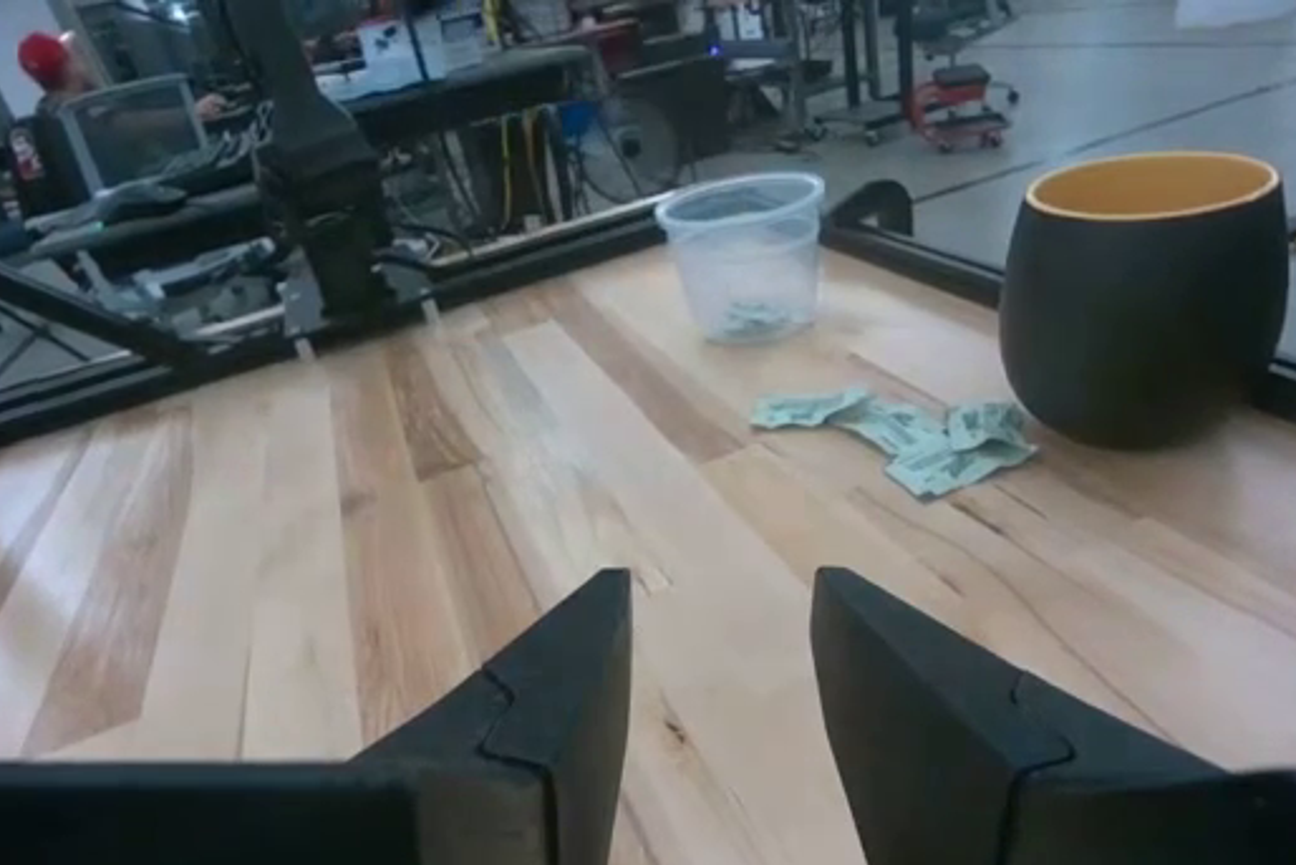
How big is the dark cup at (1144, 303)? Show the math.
True size ≈ 12.7 cm
Endpoints: (1144, 155), (1144, 445)
Size in pixels = 445 − 155 = 290 px
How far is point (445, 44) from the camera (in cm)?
128.3
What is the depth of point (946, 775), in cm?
6.9
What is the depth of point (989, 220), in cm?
291.5
